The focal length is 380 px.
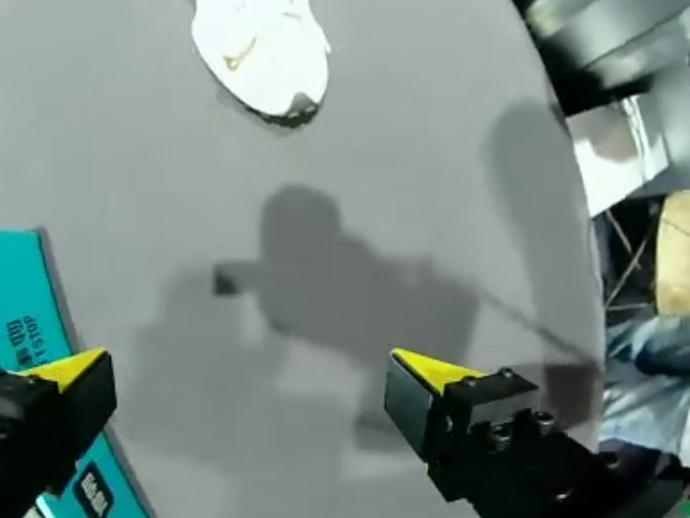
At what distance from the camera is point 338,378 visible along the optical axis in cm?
35.9

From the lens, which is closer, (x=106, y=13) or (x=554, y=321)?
(x=106, y=13)

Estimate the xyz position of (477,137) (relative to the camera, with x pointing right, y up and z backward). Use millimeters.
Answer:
(146, 124, -378)

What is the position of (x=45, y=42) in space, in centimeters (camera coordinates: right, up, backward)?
(-31.5, 23.4, -26.6)

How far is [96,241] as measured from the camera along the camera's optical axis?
29.9cm

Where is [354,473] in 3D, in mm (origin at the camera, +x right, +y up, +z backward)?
(21, -236, -372)

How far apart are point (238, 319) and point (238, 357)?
0.120 feet

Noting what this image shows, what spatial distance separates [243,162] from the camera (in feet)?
1.073

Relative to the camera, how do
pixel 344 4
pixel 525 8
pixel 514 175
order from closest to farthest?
pixel 344 4 < pixel 514 175 < pixel 525 8

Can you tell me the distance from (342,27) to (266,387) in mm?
366

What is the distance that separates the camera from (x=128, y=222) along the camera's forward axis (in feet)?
1.003

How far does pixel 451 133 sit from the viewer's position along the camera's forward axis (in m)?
0.371

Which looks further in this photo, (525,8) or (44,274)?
(525,8)

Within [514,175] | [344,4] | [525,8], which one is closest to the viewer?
[344,4]

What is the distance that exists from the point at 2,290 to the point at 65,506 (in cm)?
18.7

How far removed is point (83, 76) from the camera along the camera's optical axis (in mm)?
283

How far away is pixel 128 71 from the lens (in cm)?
29.5

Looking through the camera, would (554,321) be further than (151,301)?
Yes

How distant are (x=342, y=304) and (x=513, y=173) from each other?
9.32 inches

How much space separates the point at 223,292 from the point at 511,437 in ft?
0.979

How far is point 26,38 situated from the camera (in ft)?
0.847

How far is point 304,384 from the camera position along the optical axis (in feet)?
1.155

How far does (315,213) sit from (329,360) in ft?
0.459
